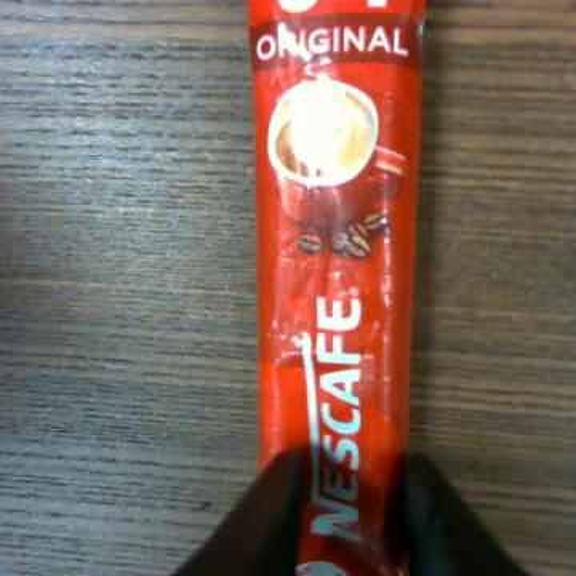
The approach-axis offset between the TCP and the packet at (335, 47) is 0.7 in.
Seen from the wrist camera, the packet is offset from the fingertips by 0.1 in to the left.
